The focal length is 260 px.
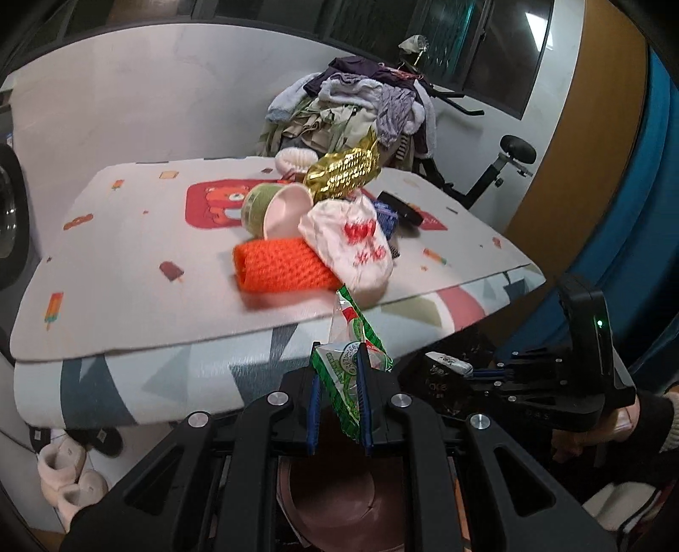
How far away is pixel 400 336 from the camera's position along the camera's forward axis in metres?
0.280

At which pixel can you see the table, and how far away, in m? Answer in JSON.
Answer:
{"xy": [127, 272], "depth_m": 0.230}

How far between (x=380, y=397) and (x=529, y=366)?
20.9cm

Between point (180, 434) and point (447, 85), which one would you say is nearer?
point (180, 434)

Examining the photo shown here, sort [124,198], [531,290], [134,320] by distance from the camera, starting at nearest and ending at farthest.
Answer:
[134,320] < [124,198] < [531,290]

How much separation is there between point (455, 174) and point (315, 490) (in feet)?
5.626

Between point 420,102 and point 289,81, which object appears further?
point 289,81

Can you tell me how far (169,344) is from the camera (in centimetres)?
19.3

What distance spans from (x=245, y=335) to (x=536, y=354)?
0.287 meters

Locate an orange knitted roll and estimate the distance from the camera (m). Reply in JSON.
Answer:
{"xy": [280, 266], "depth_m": 0.247}

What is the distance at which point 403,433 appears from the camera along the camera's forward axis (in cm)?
6.6

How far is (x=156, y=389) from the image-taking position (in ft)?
0.536

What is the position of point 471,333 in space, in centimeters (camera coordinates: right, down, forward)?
(59.7, 22.6, 104.6)

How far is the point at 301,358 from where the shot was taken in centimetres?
22.8

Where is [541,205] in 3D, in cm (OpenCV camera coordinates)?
(75.0, -28.3, 71.5)

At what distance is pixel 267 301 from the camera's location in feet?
0.856

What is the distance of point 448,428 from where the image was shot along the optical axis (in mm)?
68

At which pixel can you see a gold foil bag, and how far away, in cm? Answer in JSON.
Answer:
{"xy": [344, 172], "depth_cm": 33.0}

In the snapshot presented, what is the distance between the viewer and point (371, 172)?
0.364 metres

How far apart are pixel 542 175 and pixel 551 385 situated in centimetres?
91.0
